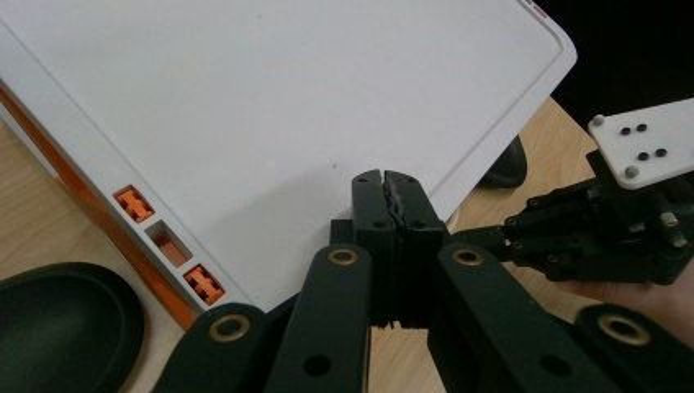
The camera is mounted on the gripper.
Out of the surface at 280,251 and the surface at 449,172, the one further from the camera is the surface at 449,172.
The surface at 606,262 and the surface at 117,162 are 10 inches apart.
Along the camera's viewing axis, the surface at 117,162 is 4 inches out.
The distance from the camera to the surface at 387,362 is 10 inches.
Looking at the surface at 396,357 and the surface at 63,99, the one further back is the surface at 396,357.
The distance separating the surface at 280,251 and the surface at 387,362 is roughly 8 inches.
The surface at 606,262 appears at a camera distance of 8 inches.
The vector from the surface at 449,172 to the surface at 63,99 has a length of 5 inches.
